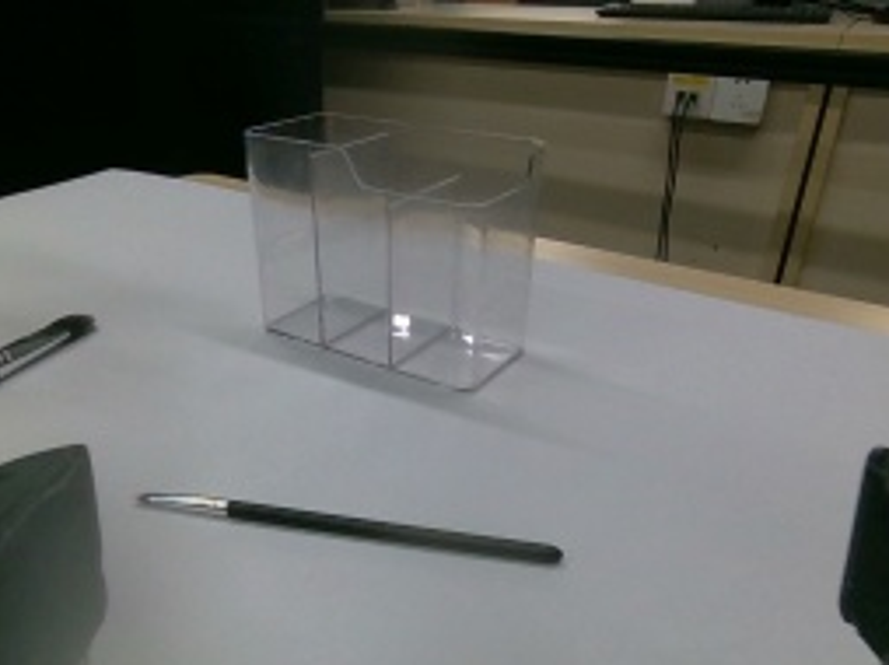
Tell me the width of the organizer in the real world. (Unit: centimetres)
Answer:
My estimate is 13.0 cm.
